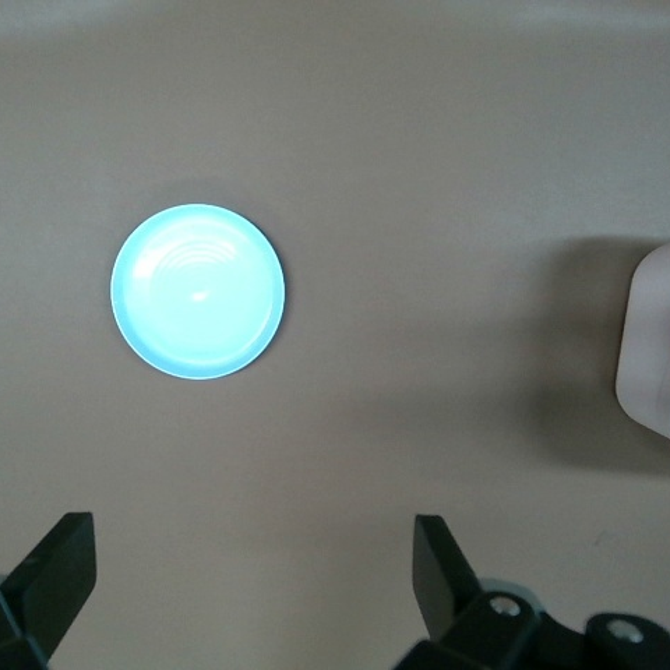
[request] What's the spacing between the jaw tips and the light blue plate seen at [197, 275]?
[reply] The light blue plate is 45 cm away.
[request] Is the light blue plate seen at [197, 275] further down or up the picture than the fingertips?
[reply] In the picture, the light blue plate seen at [197, 275] appears further up.
